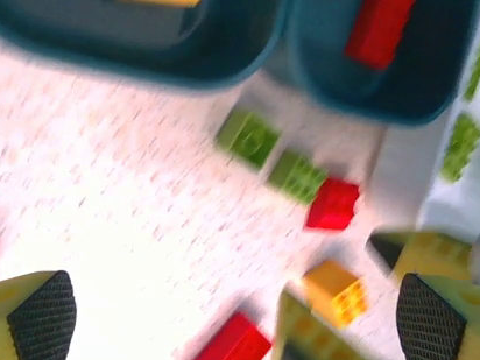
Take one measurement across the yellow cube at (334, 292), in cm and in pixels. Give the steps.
True size ≈ 5.0 cm
Edges: (311, 269), (357, 315)
Size in pixels = √((357 − 311)² + (315 − 269)²) = 65 px
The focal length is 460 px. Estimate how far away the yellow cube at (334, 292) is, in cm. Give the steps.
Distance = focal length × true size ÷ size in pixels = 460 × 5.0 ÷ 65 = 35.4 cm
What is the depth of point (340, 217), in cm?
36.2
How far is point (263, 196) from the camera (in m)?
0.344
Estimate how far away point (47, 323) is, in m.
0.081
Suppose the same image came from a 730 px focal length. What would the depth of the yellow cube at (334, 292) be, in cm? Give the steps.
Distance = focal length × true size ÷ size in pixels = 730 × 5.0 ÷ 65 = 56.2 cm
